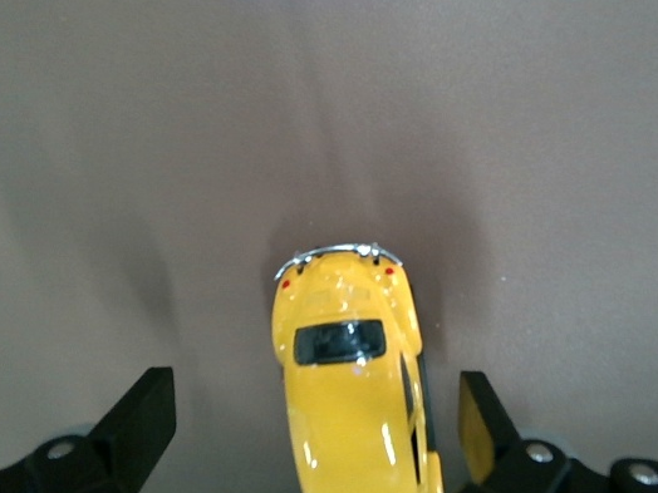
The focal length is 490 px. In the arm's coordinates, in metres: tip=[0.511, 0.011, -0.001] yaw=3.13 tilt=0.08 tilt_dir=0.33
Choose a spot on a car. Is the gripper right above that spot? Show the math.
Car: at (350, 392)
Spot straight below the gripper: (321, 381)
Error right in the image ≈ 0.013 m
Error up in the image ≈ 0.011 m, ignoring height (the point only appears below the landing spot because of the viewpoint)
Image right, in the arm's axes = (cos(yaw), sin(yaw)) = (cos(3.13), sin(3.13)) = (-1.000, 0.012)
Image up, in the arm's axes = (-sin(yaw), cos(yaw)) = (-0.012, -1.000)
Move = error right * image right + error up * image up = 0.013 * (-1.000, 0.012) + 0.011 * (-0.012, -1.000) = (-0.013, -0.011) m
New position = tip + move = (0.511, 0.011) + (-0.013, -0.011) = (0.498, 0.000) m
Distance to move = sqrt((-0.013)^2 + (-0.011)^2) = 0.017 m
Lined up (within 0.02 m)? 0.017 < 0.02, so yes
